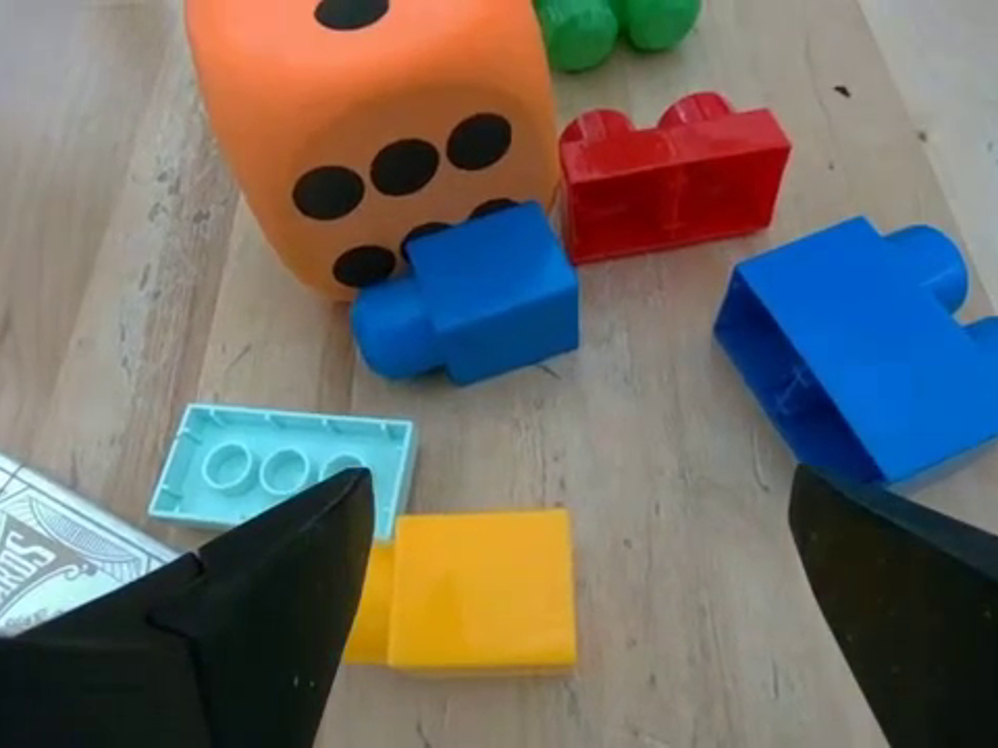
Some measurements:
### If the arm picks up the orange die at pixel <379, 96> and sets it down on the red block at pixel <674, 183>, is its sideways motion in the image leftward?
no

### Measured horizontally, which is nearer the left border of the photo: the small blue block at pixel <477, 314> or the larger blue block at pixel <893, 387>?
the small blue block

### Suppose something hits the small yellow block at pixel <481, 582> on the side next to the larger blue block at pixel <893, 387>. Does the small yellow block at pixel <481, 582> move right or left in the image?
left

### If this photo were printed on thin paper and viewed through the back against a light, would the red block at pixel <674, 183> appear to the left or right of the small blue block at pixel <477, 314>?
left

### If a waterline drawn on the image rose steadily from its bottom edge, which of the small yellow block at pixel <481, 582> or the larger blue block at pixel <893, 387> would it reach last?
the larger blue block

